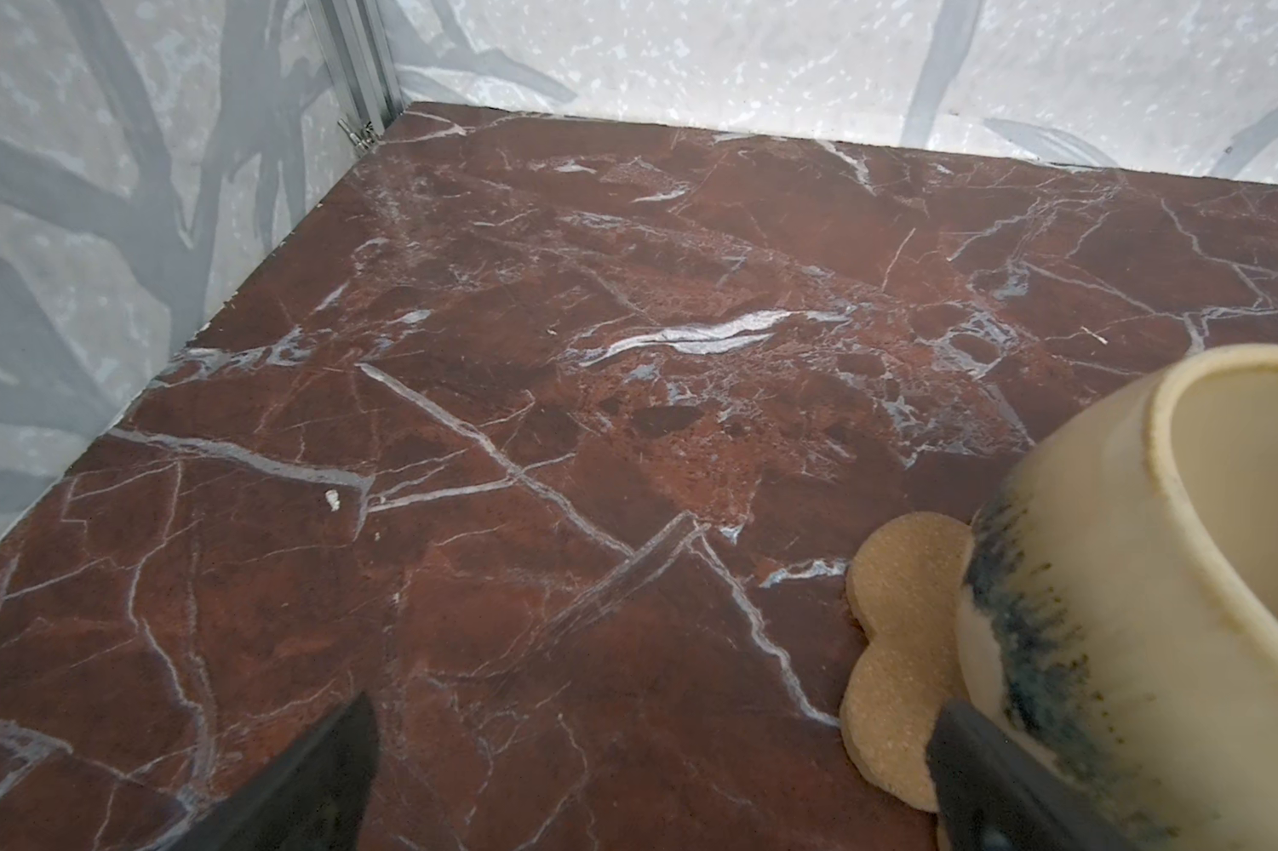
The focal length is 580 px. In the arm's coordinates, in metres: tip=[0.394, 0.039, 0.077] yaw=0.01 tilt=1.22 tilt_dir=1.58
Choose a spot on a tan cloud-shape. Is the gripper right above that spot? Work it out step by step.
Tan cloud-shape: pixel (898, 607)
Where the gripper would land: (645, 824)
Offset right in the picture ≈ 0.076 m
Offset up in the picture ≈ 0.049 m
Picture right, in the arm's axes = (cos(yaw), sin(yaw)) = (cos(0.01), sin(0.01)) = (1.000, 0.010)
Picture up, in the arm's axes = (-sin(yaw), cos(yaw)) = (-0.010, 1.000)
Move = offset right × picture right + offset up × picture up = 0.076 × (1.000, 0.010) + 0.049 × (-0.010, 1.000) = (0.076, 0.050) m
Goal = tip + move = (0.394, 0.039) + (0.076, 0.050) = (0.470, 0.089) m
Length of the move = √(0.076² + 0.050²) = 0.091 m
Lined up (within 0.02 m)? 0.091 ≥ 0.02, so no
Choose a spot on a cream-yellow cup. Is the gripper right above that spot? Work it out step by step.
Cream-yellow cup: pixel (1253, 607)
Where the gripper would land: (645, 824)
Offset right in the picture ≈ 0.084 m
Offset up in the picture ≈ 0.007 m
Picture right, in the arm's axes = (cos(yaw), sin(yaw)) = (cos(0.01), sin(0.01)) = (1.000, 0.010)
Picture up, in the arm's axes = (-sin(yaw), cos(yaw)) = (-0.010, 1.000)
Move = offset right × picture right + offset up × picture up = 0.084 × (1.000, 0.010) + 0.007 × (-0.010, 1.000) = (0.084, 0.008) m
Goal = tip + move = (0.394, 0.039) + (0.084, 0.008) = (0.478, 0.047) m
Length of the move = √(0.084² + 0.008²) = 0.084 m
Lined up (within 0.02 m)? 0.084 ≥ 0.02, so no
